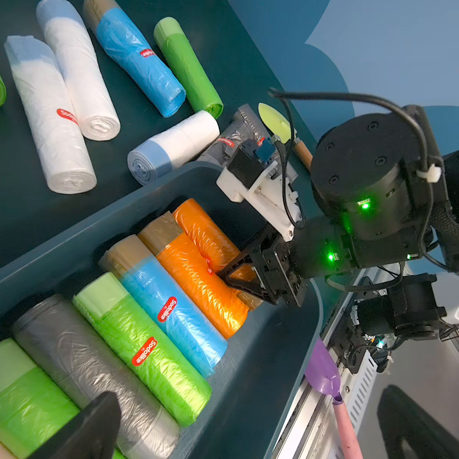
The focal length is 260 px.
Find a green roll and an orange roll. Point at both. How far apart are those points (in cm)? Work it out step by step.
Green roll: pixel (105, 303), depth ≈ 21.7 cm
Orange roll: pixel (171, 246), depth ≈ 27.1 cm
Gap across the image ≈ 6.0 cm
Depth gap = 27.1 − 21.7 = 5.4 cm
Total distance = √(gap across the image² + depth gap²) = √(6.0² + 5.4²) = 8.1 cm
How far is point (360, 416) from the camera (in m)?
0.415
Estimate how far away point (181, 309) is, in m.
0.252
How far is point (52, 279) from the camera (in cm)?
21.5
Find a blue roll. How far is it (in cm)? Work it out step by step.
Position in the image: (146, 279)
Edge pixels: (114, 245), (219, 360)
Apparent size = √((219 − 114)² + (360 − 245)²) = 156 px
Physical size ≈ 14.5 cm
Distance = focal length × physical size / apparent size = 260 × 14.5 / 156 = 24.2 cm
